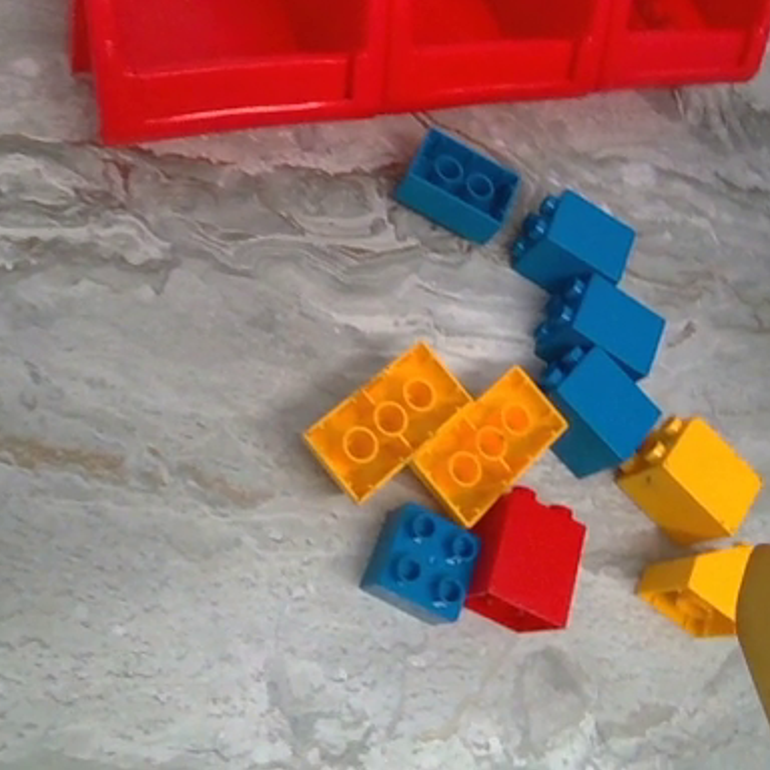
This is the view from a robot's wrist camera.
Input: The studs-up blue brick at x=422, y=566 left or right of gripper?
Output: right
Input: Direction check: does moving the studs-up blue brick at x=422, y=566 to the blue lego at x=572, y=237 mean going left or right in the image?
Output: right
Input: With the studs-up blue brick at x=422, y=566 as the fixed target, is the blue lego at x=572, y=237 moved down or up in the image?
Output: down
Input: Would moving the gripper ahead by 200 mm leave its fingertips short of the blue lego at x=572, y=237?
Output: Yes.
